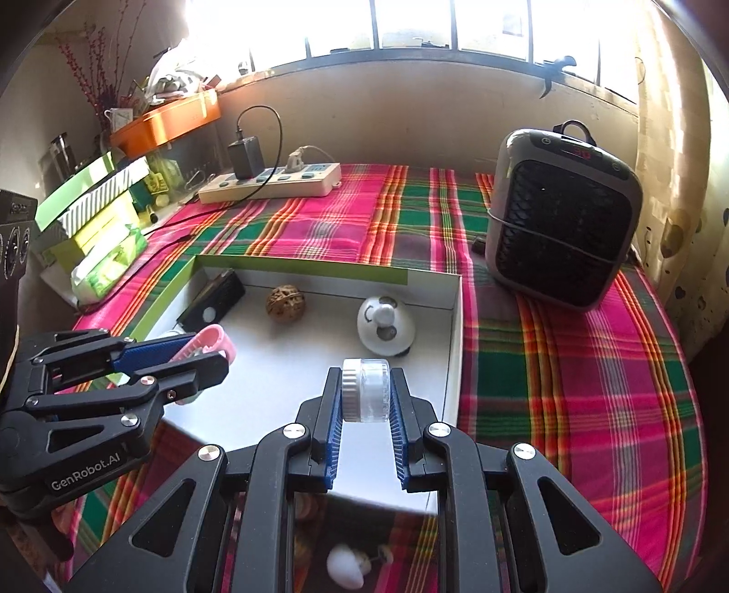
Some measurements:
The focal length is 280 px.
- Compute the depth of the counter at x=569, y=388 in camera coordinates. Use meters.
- About 0.148 m
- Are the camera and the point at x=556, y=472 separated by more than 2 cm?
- Yep
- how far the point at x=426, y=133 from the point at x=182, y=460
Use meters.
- About 0.555 m
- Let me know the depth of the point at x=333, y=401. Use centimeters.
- About 9.3 cm
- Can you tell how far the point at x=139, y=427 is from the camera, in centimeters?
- About 6.8 cm
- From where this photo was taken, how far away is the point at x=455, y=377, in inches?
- About 5.5 in
